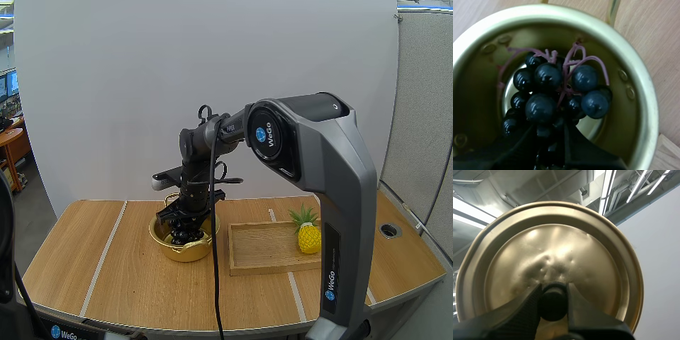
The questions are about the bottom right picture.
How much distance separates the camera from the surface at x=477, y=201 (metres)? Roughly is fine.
The depth is 0.53 m.
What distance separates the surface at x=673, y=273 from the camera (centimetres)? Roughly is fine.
Depth: 50 cm.
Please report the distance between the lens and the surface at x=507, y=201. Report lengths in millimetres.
Depth: 523 mm.
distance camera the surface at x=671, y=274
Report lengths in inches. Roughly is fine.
About 20 in from the camera.
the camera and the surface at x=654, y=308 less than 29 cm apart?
No.
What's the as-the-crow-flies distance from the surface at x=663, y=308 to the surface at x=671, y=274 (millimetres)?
The distance is about 128 mm.
